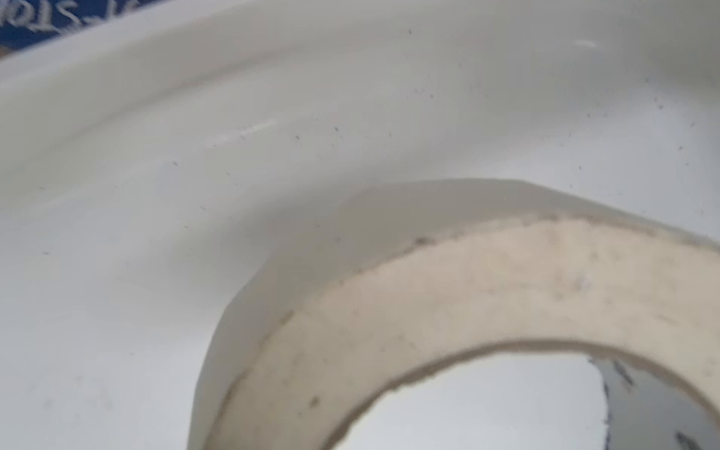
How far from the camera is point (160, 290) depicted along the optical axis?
0.224 m

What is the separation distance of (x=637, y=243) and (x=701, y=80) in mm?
258

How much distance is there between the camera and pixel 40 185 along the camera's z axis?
0.215 metres

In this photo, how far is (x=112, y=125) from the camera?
223 millimetres

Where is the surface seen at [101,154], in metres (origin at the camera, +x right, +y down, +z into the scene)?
(-0.124, -0.032, 0.222)

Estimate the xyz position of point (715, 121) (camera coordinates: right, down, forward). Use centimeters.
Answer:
(16.8, -4.8, 29.1)

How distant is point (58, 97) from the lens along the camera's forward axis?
174 mm

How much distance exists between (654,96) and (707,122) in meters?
0.028

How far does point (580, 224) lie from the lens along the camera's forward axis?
0.248ft

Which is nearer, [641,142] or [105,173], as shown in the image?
[105,173]

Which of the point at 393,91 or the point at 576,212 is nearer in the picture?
the point at 576,212

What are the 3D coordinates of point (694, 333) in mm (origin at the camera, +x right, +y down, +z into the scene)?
(44, 14, 82)

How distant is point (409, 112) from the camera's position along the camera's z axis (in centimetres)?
25.7

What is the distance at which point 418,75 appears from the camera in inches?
10.20

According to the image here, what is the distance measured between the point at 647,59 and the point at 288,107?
0.180 m

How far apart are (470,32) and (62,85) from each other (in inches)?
7.50

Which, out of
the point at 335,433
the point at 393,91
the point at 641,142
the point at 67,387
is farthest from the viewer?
the point at 641,142

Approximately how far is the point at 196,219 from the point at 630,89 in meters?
0.221

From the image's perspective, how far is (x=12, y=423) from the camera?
20.5cm

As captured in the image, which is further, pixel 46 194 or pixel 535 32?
pixel 535 32

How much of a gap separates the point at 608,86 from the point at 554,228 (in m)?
0.235

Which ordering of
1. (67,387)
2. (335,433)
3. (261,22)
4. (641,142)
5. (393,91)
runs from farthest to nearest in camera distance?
(641,142) > (393,91) > (67,387) > (261,22) > (335,433)

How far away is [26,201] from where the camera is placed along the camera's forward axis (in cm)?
21.3
